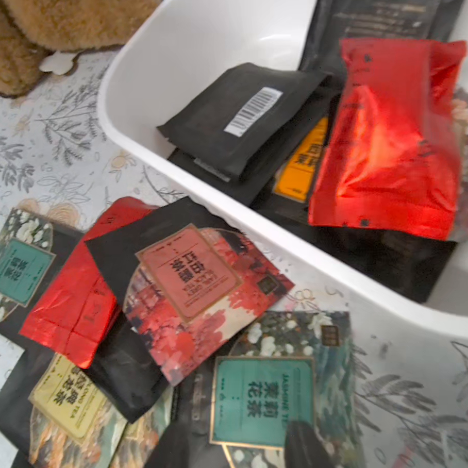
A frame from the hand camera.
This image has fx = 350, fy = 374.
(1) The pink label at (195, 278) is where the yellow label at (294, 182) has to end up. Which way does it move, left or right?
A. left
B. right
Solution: A
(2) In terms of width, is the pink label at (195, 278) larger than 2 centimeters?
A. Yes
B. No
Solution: A
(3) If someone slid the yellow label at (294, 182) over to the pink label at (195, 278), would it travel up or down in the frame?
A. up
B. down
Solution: B
